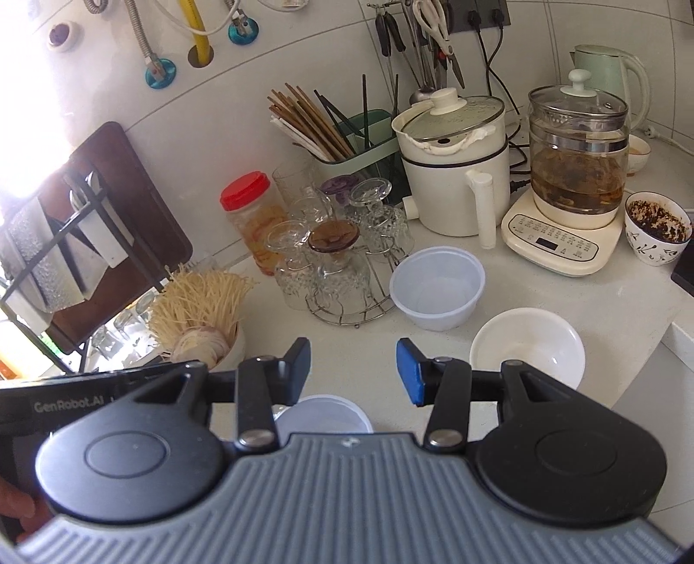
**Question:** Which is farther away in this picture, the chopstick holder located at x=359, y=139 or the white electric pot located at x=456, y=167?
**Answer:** The chopstick holder.

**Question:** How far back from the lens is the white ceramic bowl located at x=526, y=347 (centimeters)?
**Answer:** 31.6 cm.

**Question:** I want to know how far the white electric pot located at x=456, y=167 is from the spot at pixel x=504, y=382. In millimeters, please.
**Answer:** 374 mm.

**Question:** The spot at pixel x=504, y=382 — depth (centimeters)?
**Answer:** 7.9 cm.

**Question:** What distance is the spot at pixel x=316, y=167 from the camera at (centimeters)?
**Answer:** 52.7 cm.

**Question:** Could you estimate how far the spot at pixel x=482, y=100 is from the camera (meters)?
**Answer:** 0.397 m.

